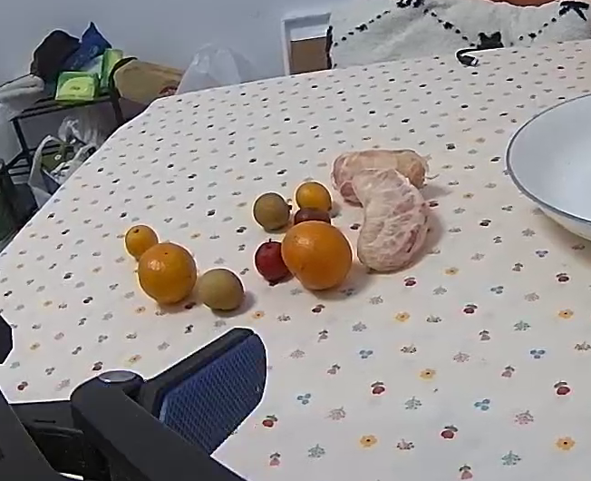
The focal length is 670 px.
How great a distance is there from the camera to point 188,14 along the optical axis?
2015 millimetres

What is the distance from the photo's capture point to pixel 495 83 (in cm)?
61.9

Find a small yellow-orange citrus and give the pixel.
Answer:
[314, 197]

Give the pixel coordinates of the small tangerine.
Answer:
[142, 240]

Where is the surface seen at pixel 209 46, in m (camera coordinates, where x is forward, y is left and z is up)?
(1.860, 0.257, 0.533)

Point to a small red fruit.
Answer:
(271, 260)

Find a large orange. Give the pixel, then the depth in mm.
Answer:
(316, 256), 390 mm

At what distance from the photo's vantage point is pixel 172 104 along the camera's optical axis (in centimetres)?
79.6

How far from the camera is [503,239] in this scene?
40.2cm

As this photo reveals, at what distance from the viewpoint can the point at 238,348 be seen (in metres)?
0.130

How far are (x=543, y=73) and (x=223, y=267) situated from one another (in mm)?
376

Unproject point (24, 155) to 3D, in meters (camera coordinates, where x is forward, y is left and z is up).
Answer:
(2.278, 0.981, 0.271)

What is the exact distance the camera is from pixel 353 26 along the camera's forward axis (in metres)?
1.096

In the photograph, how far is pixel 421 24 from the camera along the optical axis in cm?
103.5

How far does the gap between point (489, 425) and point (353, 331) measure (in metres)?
0.103

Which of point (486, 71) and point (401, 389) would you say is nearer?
point (401, 389)

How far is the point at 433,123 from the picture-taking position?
1.875ft

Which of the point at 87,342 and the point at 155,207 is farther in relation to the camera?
the point at 155,207

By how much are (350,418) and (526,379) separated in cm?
8.5

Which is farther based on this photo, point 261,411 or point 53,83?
point 53,83

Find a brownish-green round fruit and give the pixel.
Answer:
[271,211]

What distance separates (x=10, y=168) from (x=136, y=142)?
1.808 metres
